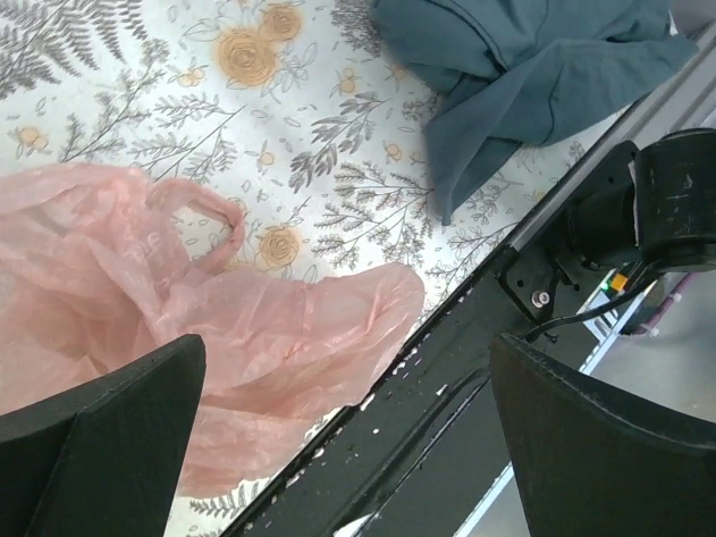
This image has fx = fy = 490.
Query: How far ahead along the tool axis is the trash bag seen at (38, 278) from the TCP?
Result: For the fingertips to be even with the trash bag, the arm must advance 8 cm.
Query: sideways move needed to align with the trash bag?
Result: For the fingers to line up with the trash bag, the hand should shift 16 cm to the left.
